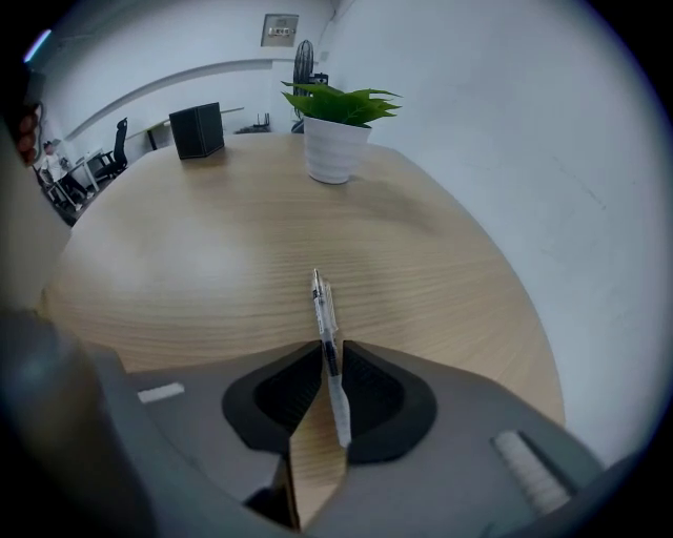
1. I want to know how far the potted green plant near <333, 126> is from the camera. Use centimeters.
Approx. 17.0 centimeters.
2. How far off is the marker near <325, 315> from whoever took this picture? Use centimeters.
Approx. 11.8 centimeters.
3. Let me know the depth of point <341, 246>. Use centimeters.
Approx. 17.5 centimeters.
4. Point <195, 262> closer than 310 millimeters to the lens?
Yes.
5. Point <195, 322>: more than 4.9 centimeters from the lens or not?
Yes.
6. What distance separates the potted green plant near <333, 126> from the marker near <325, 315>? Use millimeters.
Approx. 226 millimeters.
